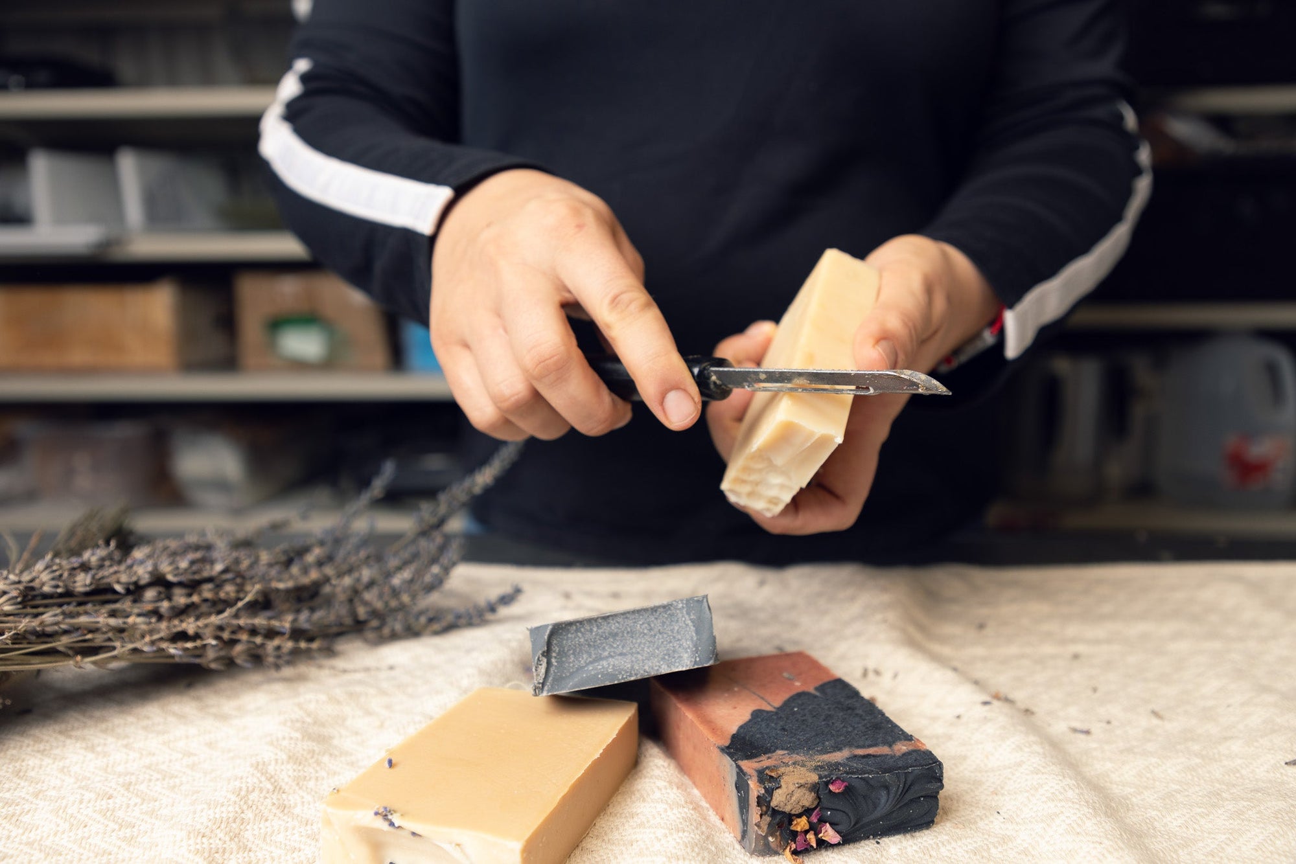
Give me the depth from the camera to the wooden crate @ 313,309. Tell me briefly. 1186 mm, roughly.
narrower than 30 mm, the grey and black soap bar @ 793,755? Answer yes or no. no
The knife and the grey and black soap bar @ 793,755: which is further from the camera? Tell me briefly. Farther: the knife
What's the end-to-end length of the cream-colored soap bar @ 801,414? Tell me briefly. 102 mm.
